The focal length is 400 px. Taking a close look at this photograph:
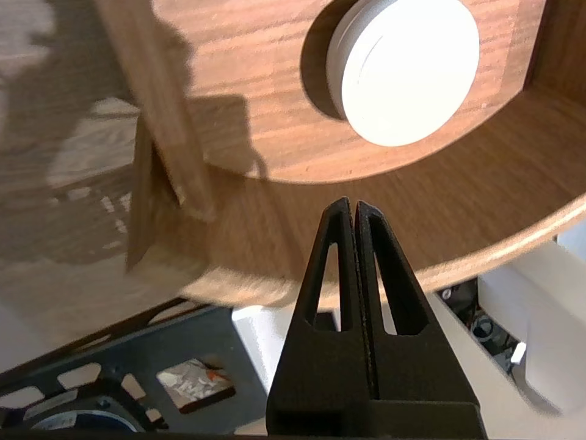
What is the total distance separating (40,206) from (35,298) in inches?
10.41

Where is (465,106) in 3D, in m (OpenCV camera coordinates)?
(0.132, -0.087, 0.295)

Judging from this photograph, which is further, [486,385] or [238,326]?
[238,326]

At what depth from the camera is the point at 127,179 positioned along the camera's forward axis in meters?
0.803

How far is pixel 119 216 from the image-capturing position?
85.7cm

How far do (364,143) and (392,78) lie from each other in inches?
3.64

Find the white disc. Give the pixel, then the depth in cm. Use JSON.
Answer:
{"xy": [408, 68], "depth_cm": 20.2}

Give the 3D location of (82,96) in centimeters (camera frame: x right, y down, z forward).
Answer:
(-36.0, -21.2, 70.3)

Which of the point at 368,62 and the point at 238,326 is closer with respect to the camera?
the point at 368,62

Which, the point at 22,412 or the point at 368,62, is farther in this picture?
the point at 22,412

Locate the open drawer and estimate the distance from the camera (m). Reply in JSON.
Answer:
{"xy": [539, 228], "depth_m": 0.238}

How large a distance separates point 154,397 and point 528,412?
1.013 ft

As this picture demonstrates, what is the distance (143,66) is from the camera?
0.166m

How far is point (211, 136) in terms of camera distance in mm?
263

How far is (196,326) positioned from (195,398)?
0.289 feet

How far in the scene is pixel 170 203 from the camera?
20.7 centimetres

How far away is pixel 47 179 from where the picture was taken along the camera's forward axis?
30.58 inches

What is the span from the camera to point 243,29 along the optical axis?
22.7 centimetres

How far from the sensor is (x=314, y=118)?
273 millimetres
